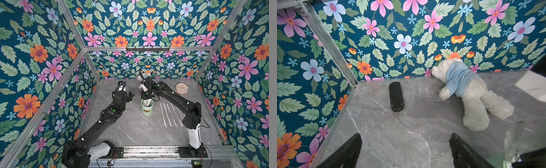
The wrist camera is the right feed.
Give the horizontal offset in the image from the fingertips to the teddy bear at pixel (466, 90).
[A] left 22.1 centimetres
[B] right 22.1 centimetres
[B]
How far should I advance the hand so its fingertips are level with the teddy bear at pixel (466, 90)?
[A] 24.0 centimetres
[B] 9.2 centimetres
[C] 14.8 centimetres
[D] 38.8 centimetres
[A]
